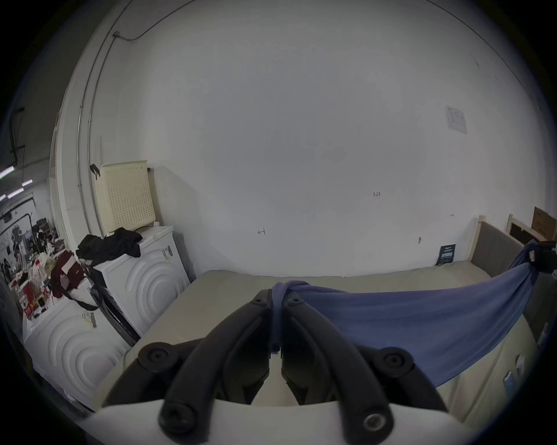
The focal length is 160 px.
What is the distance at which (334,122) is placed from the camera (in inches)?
26.63

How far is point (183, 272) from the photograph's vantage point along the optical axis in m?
1.004

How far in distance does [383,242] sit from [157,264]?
131.4 cm

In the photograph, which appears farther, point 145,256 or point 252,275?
point 252,275

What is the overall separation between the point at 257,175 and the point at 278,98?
0.427 meters

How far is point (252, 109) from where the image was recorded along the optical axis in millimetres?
723

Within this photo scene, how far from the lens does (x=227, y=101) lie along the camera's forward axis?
28.54 inches

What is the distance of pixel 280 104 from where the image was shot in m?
0.693

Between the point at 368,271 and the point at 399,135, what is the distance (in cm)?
80.0

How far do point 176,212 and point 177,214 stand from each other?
0.021 m

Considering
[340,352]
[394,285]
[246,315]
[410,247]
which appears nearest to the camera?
[340,352]

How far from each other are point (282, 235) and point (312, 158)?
446 millimetres

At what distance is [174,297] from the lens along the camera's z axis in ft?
2.849

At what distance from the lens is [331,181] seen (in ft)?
2.545

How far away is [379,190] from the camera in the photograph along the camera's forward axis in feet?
2.413

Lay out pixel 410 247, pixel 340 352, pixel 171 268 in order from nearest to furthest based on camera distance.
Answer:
1. pixel 340 352
2. pixel 410 247
3. pixel 171 268

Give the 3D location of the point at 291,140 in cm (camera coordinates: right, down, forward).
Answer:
(6.1, -41.1, 74.8)

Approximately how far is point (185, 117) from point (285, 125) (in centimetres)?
65.5

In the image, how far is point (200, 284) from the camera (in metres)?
0.873

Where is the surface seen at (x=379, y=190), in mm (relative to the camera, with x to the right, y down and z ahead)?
(517, -169, 735)

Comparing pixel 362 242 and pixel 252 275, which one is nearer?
pixel 362 242

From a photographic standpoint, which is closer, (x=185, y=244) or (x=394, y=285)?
(x=394, y=285)

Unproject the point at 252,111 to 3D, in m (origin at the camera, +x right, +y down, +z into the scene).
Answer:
(-0.140, -0.585, 0.729)
